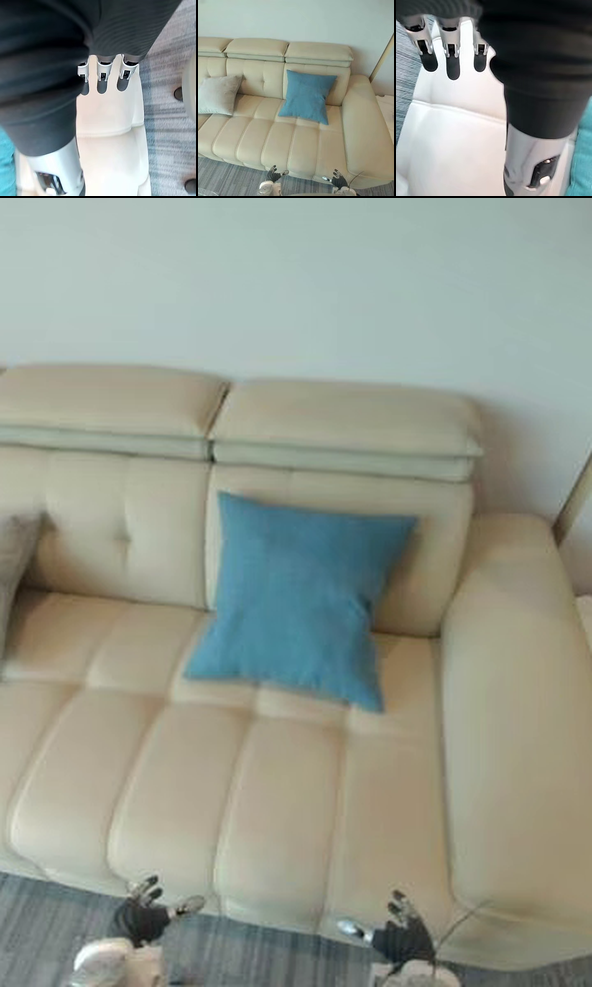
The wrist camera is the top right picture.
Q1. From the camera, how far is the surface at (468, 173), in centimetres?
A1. 28.9 centimetres.

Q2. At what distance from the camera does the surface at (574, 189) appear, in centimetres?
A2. 44.8 centimetres.

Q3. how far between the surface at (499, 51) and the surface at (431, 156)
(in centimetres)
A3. 32.2 centimetres.

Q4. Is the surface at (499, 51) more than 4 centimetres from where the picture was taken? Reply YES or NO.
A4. YES.

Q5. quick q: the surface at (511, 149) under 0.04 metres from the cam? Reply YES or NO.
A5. NO.

